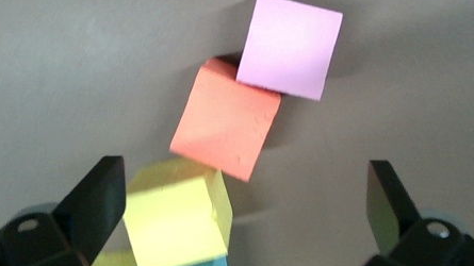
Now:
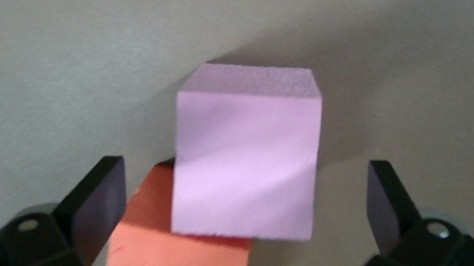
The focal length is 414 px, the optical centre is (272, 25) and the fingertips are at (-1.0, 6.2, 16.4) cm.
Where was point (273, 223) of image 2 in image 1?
[296, 84]
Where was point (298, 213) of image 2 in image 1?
[314, 80]
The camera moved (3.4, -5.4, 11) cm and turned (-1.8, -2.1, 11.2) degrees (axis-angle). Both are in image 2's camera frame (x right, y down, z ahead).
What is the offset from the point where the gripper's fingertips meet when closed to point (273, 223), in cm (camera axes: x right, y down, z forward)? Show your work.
Same point in image 1: (296, 84)
Lens distortion: small
Without the rotation = (296, 84) rotated by (1.8, 2.1, -11.2) degrees = (321, 64)
Disparity in y = 64 - 223 = -159 px
Pixels from centre = 64 - 25 = 39 px
Depth = (focal length · move down - pixels from centre · move ahead) / disparity = (414 · (-5.4) - 39 · 11) / (-159) = (-2235.6 - 429) / (-159) = -2664.6 / (-159) = 16.8 cm
Right of the camera = (x - centre x) · depth / focal length = (273 - 272) · 16.8 / 414 = 0.0 cm
Down from the camera = (y - centre y) · depth / focal length = (223 - 25) · 16.8 / 414 = 8.0 cm
From the fingertips = (right, down, depth) - fingertips = (0.0, 8.0, 16.8) - (-1.0, 6.2, 16.4) = (1.0, 1.8, 0.4) cm
Would closing now pinch that exact spot? no
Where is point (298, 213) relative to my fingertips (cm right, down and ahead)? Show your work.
Same point in image 1: (314, 80)
Lens distortion: small
Without the rotation = (314, 80) rotated by (1.8, 2.1, -11.2) degrees = (338, 56)
Disparity in y = 56 - 213 = -157 px
Pixels from centre = 56 - 25 = 31 px
Depth = (focal length · move down - pixels from centre · move ahead) / disparity = (414 · (-5.4) - 31 · 11) / (-157) = (-2235.6 - 341) / (-157) = -2576.6 / (-157) = 16.4 cm
Right of the camera = (x - centre x) · depth / focal length = (298 - 272) · 16.4 / 414 = 1.0 cm
Down from the camera = (y - centre y) · depth / focal length = (213 - 25) · 16.4 / 414 = 7.4 cm
From the fingertips = (right, down, depth) - fingertips = (1.0, 7.4, 16.4) - (-1.0, 6.2, 16.4) = (2.0, 1.2, 0.0) cm
Would closing now pinch that exact spot? maybe
